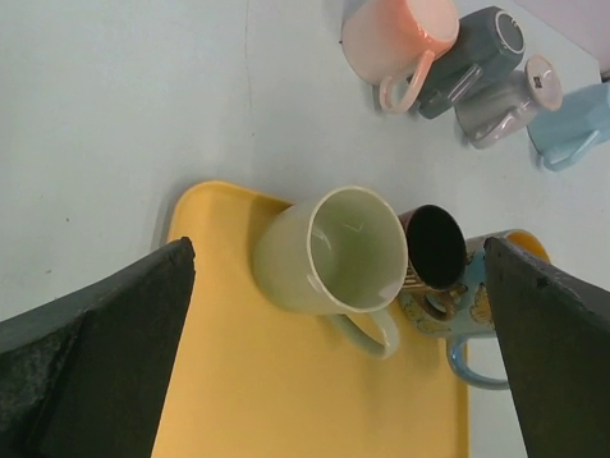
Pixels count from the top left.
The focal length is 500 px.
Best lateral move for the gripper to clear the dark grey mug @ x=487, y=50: left.
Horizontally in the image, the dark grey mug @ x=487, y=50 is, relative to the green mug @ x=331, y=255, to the right.
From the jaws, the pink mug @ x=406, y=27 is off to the right as seen in the photo.
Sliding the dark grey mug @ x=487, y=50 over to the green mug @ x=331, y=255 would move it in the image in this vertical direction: down.
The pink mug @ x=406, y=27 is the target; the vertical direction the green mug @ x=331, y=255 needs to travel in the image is up.
